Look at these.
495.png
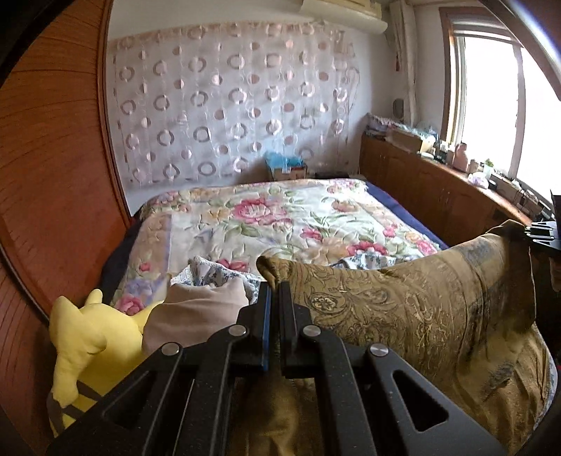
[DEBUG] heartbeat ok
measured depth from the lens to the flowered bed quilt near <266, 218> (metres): 1.0
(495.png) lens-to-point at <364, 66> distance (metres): 1.5
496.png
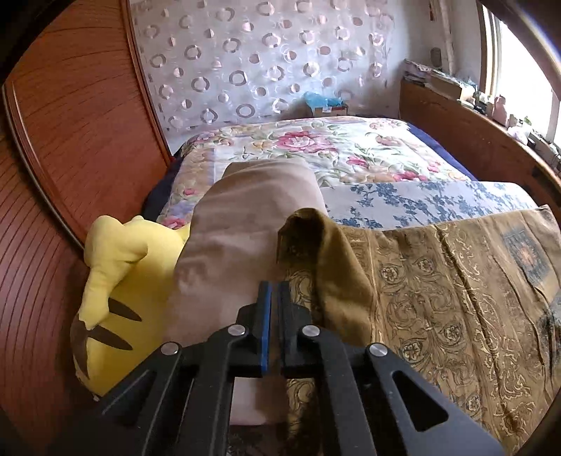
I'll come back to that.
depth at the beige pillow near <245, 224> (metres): 0.2
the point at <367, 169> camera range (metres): 0.7
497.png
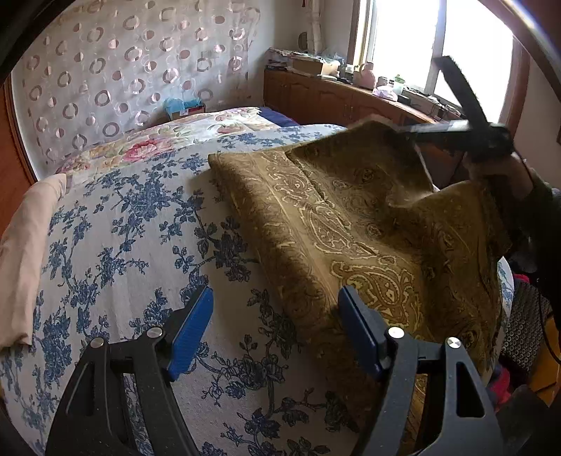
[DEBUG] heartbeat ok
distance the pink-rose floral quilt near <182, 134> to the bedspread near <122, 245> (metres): 1.0
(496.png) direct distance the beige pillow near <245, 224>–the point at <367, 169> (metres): 0.7
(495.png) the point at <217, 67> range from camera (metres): 1.3
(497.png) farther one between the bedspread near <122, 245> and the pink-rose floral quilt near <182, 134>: pink-rose floral quilt
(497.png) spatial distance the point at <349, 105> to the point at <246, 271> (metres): 1.5
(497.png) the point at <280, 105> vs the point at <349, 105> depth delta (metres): 0.5
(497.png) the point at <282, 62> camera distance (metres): 1.6
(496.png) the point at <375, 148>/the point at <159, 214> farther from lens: point at <375, 148>
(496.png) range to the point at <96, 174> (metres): 0.5
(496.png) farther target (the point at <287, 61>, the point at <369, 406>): point at <287, 61>
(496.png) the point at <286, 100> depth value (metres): 1.6
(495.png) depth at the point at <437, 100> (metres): 1.3
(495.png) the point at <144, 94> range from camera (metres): 1.2
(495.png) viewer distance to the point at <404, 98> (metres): 1.5
